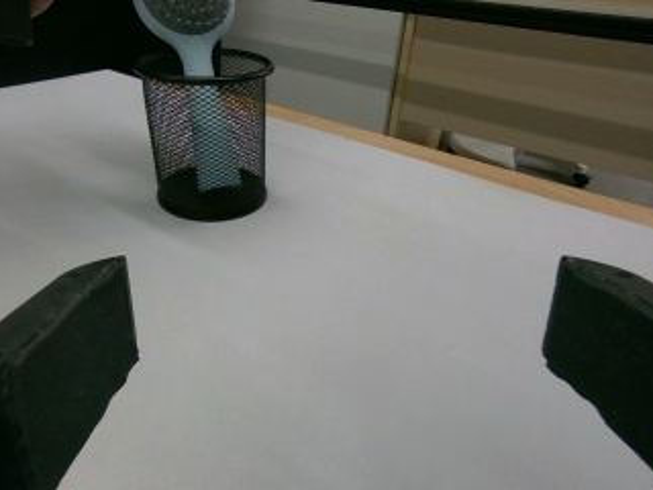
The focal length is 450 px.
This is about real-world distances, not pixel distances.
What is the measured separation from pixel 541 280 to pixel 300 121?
14.62 inches

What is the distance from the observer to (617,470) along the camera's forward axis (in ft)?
0.593

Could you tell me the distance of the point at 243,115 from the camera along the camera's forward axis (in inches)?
11.04

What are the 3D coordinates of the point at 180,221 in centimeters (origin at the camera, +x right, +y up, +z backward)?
(-10.2, 1.6, -30.4)

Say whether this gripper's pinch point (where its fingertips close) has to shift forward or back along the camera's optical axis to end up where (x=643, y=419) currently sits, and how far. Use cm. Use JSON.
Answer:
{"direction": "back", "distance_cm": 3.7}

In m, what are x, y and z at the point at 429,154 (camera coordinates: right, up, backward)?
(0.114, 0.101, -0.501)

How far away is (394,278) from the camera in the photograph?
0.272m

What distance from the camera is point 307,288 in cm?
25.7

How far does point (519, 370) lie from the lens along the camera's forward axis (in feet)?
0.722

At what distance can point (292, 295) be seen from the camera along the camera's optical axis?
0.251 metres

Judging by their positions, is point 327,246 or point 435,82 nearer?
point 327,246

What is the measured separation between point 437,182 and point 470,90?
1127mm

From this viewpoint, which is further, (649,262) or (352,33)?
(352,33)

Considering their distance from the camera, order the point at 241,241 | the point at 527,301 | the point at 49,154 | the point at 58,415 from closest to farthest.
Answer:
the point at 58,415
the point at 527,301
the point at 241,241
the point at 49,154

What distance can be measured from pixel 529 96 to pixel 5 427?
1468 mm

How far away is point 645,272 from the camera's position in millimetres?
303

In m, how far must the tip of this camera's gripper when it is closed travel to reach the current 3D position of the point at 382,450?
0.101

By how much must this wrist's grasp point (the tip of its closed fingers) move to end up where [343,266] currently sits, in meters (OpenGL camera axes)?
(0.009, -0.007, -0.165)

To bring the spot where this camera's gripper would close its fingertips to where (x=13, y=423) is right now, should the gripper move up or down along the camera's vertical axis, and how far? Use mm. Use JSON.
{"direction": "down", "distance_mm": 17}

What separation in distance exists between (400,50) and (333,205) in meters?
1.244

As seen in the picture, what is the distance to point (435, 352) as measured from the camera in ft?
0.737

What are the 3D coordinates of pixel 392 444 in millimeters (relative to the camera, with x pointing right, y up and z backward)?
(26, -80, -179)

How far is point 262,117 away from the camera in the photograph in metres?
0.302

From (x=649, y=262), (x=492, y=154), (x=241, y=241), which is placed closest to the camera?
(x=241, y=241)

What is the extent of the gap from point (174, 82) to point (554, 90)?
4.217 feet

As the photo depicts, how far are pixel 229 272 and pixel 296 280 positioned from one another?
0.040 meters

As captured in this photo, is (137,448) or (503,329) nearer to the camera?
(137,448)
